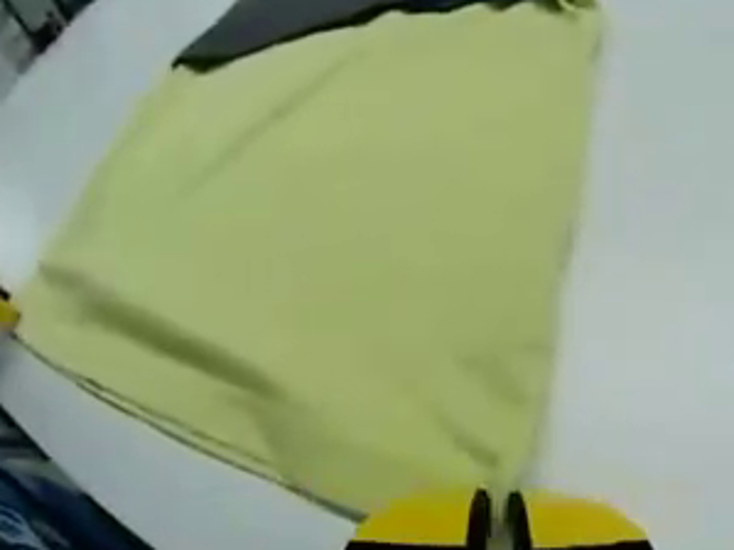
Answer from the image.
1. Could you estimate how far point (587,79) is from the camera? In inches, please. A rough figure will do.
7
2. camera to point (610,67) distance pls
In inches, please. A rough figure will do.
7
3. Give me the depth of point (583,295). In inches, please. A rough figure will do.
5
4. Say how far point (536,185) is from point (448,416). In inches, please. A rough figure will do.
3
5. How far away from the viewer does point (413,379) sit? In inches, please. A rough figure will do.
6
